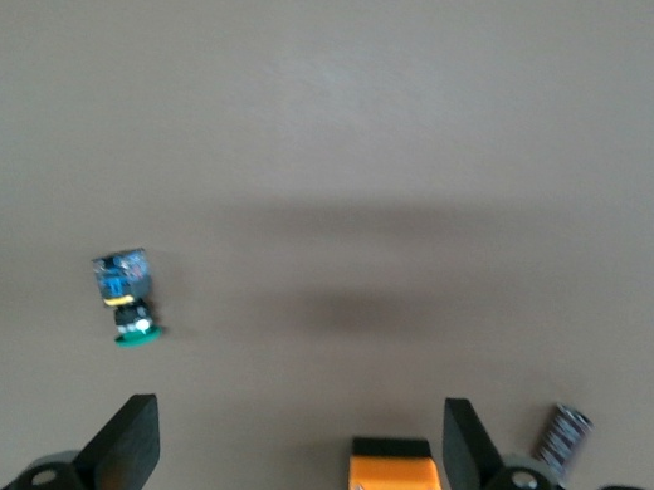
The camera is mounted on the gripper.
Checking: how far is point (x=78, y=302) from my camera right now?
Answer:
It's 44.3 cm away.
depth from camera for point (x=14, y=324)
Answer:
Somewhere near 45.2 cm.
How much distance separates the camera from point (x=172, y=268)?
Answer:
About 43.1 cm.
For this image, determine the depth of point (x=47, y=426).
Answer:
About 47.0 cm from the camera.
